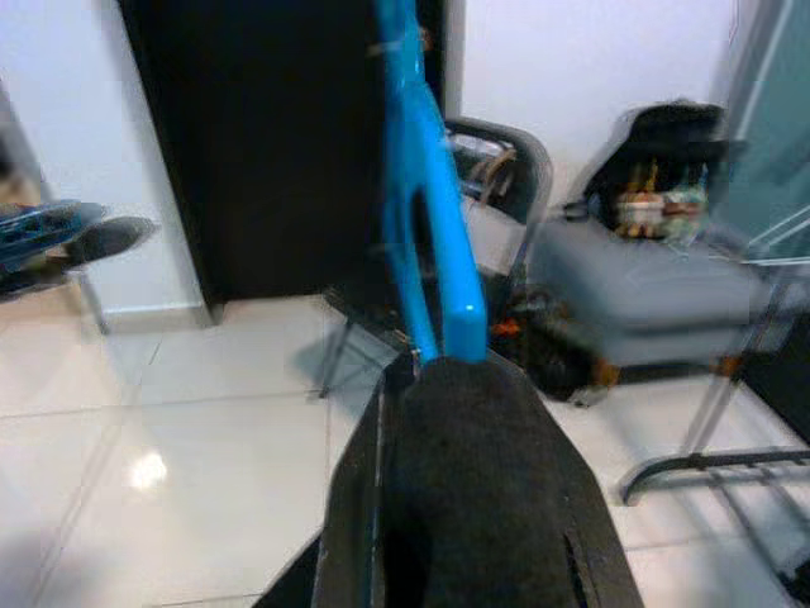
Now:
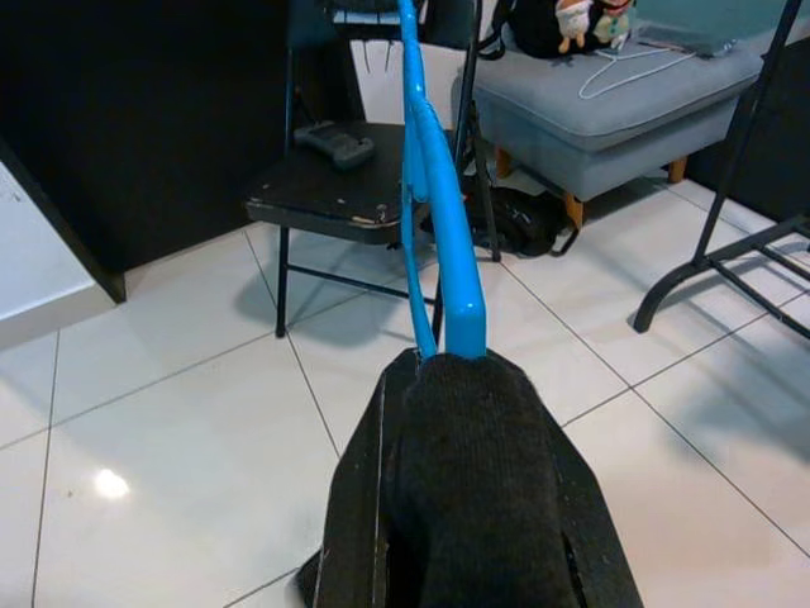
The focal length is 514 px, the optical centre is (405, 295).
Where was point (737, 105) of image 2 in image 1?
[792, 324]
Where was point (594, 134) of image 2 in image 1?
[629, 316]
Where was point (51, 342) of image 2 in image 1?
[156, 340]
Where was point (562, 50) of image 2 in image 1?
[632, 234]
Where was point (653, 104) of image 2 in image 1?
[694, 305]
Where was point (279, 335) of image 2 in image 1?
[321, 395]
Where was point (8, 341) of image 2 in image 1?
[128, 328]
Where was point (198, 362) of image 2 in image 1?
[252, 395]
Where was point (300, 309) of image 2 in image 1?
[344, 380]
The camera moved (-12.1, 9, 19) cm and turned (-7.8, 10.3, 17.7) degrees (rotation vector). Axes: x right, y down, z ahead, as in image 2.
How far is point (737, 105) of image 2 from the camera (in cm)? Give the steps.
Match in image 1: (792, 324)
Lens distortion: small
Corrected for the turn = (792, 324) rotated by (7.8, -10.3, -17.7) degrees = (650, 160)
Parallax in x = 650 - 737 = -87 px
Pixels from centre = 650 - 405 = 245 px
Depth = (focal length * move right - pixels from centre * move ahead) / parallax = (514 * (-12.1) - 245 * 19) / (-87) = (-6219.4 - 4655) / (-87) = -10874.4 / (-87) = 125.0 cm
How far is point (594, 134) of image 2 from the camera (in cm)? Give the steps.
Match in image 1: (629, 316)
Lens distortion: small
Corrected for the turn = (629, 316) rotated by (7.8, -10.3, -17.7) degrees = (515, 195)
Parallax in x = 515 - 594 = -79 px
Pixels from centre = 515 - 405 = 110 px
Depth = (focal length * move right - pixels from centre * move ahead) / parallax = (514 * (-12.1) - 110 * 19) / (-79) = (-6219.4 - 2090) / (-79) = -8309.4 / (-79) = 105.2 cm
